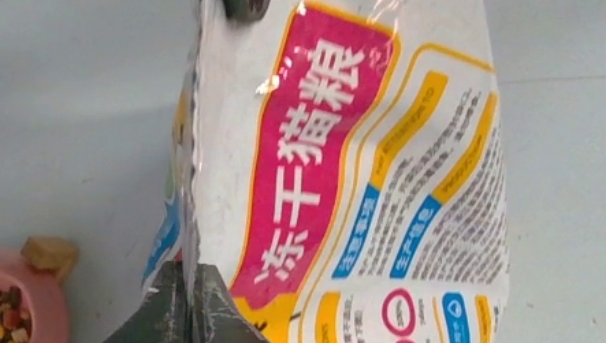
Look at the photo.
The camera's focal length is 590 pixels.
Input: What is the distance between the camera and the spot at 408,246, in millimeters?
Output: 217 millimetres
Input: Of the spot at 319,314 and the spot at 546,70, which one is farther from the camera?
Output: The spot at 546,70
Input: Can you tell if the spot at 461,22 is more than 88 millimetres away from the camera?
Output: Yes
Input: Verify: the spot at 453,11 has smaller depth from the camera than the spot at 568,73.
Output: Yes
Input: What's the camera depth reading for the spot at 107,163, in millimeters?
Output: 447 millimetres
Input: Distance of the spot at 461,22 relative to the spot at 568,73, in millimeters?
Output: 230 millimetres
